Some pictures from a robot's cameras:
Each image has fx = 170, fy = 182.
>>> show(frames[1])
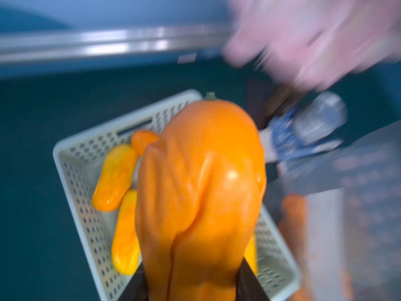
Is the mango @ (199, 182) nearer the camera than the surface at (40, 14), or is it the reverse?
The mango @ (199, 182)
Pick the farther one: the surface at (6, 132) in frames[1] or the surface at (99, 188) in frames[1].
The surface at (6, 132) in frames[1]
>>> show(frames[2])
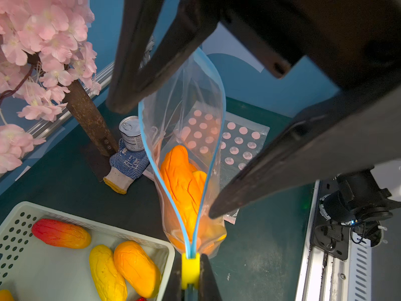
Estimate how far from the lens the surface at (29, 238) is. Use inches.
Around 12.5 inches
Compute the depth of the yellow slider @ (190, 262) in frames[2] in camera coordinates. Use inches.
Around 3.1 inches
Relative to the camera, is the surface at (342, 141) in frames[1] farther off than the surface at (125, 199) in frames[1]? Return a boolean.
True
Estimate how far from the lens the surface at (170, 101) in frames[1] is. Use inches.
Around 11.0 inches
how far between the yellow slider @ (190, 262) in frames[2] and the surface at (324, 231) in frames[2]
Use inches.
Around 16.9 inches
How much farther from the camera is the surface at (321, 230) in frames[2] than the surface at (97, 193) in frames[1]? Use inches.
5.4 inches
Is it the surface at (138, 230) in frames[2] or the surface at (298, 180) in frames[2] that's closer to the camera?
The surface at (298, 180) in frames[2]
